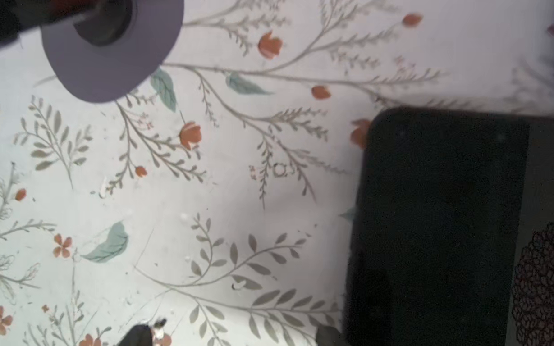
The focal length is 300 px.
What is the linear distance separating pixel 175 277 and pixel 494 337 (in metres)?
0.122

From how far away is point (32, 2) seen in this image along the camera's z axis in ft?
0.297

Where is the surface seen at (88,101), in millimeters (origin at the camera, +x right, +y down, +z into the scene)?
(-100, -35, 147)

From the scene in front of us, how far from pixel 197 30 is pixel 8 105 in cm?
11.9

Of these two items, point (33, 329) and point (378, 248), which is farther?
point (33, 329)

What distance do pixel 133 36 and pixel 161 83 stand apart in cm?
2.9

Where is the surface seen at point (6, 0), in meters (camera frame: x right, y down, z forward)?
(-0.091, -0.054, 0.089)

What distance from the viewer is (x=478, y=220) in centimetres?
11.5

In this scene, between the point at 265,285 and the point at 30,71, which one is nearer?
the point at 265,285

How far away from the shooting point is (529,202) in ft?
0.373

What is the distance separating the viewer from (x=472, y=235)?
115 mm

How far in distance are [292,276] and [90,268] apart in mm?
101

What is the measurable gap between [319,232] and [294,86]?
0.060 m

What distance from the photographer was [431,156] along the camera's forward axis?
0.387 feet

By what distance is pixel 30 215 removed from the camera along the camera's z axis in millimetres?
147

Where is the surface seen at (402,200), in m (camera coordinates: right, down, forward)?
(0.044, 0.009, 0.119)

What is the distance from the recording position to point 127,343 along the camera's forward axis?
0.253 feet

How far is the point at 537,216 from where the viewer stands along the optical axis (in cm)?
11.4

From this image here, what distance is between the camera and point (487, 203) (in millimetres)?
115

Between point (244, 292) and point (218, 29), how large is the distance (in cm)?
11.5

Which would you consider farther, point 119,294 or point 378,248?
point 119,294
